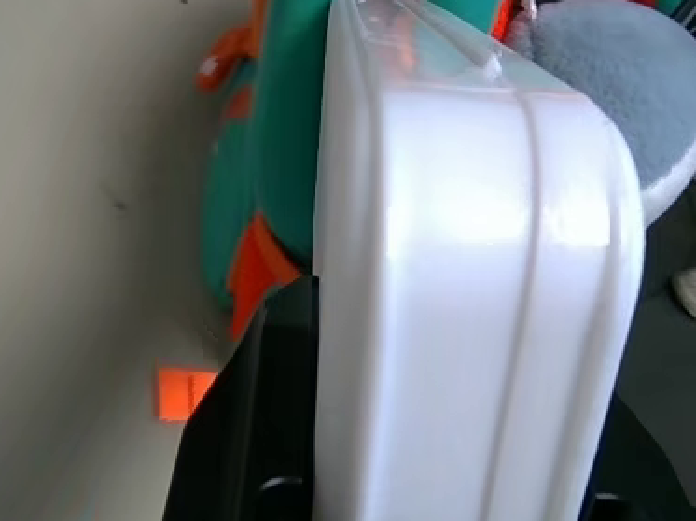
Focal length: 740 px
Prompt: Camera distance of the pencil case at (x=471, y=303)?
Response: 6.7 centimetres

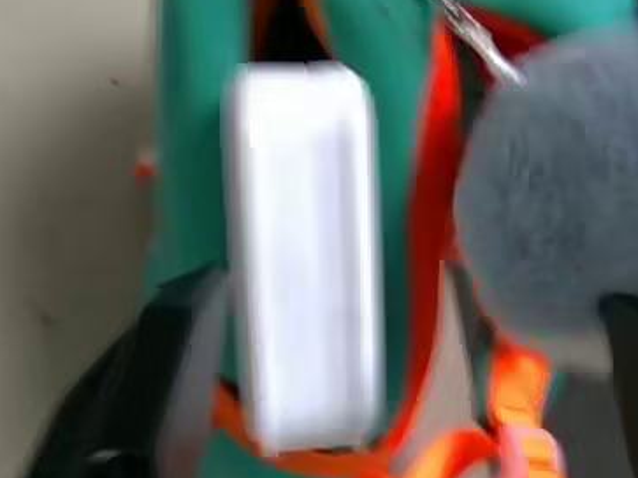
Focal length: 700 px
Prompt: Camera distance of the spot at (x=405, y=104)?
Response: 15.4 centimetres

